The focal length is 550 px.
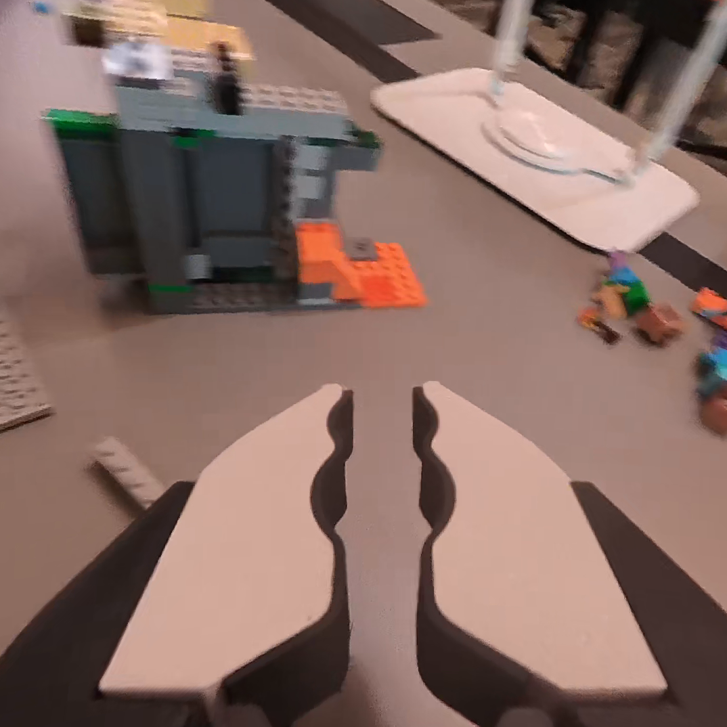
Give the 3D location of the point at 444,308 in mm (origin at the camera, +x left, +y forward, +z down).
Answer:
(-42, 286, -26)

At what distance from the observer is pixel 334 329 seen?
0.261 meters

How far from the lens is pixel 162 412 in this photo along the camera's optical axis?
21.2 centimetres

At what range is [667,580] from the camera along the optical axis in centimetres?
7.2

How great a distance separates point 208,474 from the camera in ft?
0.315

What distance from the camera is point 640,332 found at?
30.4cm

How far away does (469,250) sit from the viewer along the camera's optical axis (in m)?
0.327

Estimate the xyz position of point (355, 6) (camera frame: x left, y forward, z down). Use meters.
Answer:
(0.006, 0.574, -0.338)

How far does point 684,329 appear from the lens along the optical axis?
12.32 inches

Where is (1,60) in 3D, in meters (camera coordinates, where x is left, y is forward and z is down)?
(0.223, 0.371, -0.182)

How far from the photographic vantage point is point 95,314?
241 millimetres

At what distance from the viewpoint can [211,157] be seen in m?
0.228
